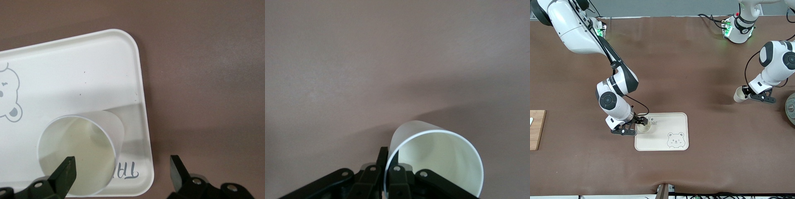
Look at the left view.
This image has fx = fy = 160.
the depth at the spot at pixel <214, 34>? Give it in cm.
Approx. 19.2 centimetres.
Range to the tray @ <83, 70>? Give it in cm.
Approx. 21.9 centimetres.
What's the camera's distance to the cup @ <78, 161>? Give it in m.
Approx. 0.184 metres.
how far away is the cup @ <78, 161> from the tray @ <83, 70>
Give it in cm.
Approx. 11.8 centimetres.
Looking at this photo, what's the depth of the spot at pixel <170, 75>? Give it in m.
Approx. 0.205 metres.
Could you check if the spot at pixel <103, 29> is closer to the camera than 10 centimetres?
No.
